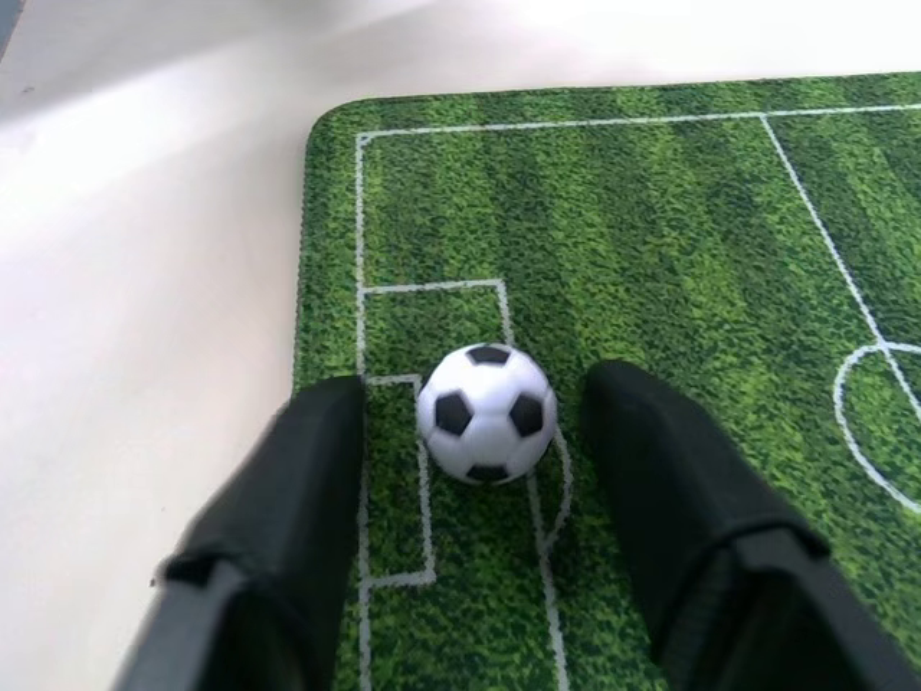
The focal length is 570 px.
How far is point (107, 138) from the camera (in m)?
0.137
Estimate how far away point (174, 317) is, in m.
0.110
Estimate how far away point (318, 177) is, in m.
0.125
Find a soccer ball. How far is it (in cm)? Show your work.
Position in the image: (487, 402)
Edges: (418, 413), (556, 413)
Size in the image = 556 − 418 = 138 px
True size ≈ 2.1 cm
Depth = focal length × true size / size in the image = 570 × 2.1 / 138 = 8.7 cm
